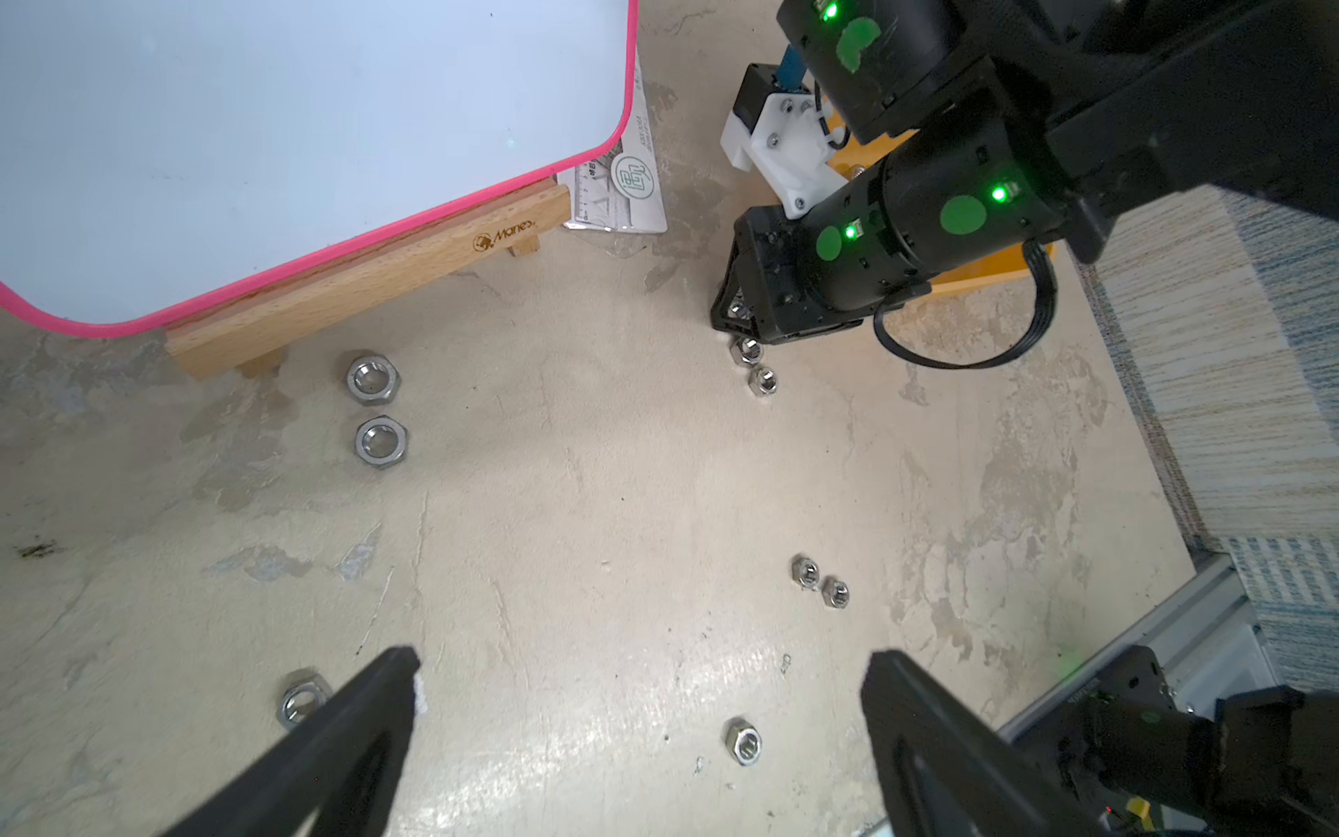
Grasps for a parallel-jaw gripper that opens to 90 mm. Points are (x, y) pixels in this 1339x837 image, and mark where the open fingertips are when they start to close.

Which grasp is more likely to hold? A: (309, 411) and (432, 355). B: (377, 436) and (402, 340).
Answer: A

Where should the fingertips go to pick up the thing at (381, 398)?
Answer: [[331, 408], [415, 361]]

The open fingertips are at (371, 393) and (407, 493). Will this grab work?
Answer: No

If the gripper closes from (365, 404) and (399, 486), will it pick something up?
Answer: No

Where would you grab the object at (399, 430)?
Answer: [[347, 478], [419, 412]]

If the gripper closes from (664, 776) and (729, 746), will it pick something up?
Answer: No

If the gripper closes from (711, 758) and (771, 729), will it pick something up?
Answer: Yes

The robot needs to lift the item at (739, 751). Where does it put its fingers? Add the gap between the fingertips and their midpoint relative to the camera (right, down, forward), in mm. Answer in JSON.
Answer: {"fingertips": [[725, 781], [759, 707]], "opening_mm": 42, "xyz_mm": [54, 190, 282]}

